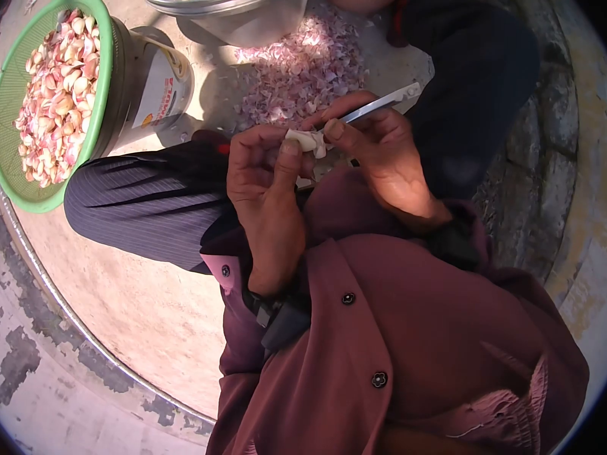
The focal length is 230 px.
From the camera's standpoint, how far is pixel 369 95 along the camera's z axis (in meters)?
0.18

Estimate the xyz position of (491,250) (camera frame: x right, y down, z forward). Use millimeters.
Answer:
(265, 35, 248)

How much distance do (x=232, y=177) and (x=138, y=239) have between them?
0.15m

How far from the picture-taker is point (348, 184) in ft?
0.97

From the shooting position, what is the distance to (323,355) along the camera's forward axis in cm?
16.8

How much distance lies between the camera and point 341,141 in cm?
18.3

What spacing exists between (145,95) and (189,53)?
29.3 centimetres

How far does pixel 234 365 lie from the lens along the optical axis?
26.7 centimetres

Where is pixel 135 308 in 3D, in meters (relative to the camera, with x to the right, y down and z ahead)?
(-0.879, 0.443, 0.941)

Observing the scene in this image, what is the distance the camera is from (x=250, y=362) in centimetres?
25.7

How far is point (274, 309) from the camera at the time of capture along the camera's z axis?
21.5 cm

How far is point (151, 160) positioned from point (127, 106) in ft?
0.40

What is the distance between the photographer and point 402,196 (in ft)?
0.65

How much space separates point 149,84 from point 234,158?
32.0 centimetres

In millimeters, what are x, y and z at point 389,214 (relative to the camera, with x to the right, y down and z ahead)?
(95, -14, 246)

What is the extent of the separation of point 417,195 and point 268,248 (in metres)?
0.14

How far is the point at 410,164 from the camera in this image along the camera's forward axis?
0.619 ft
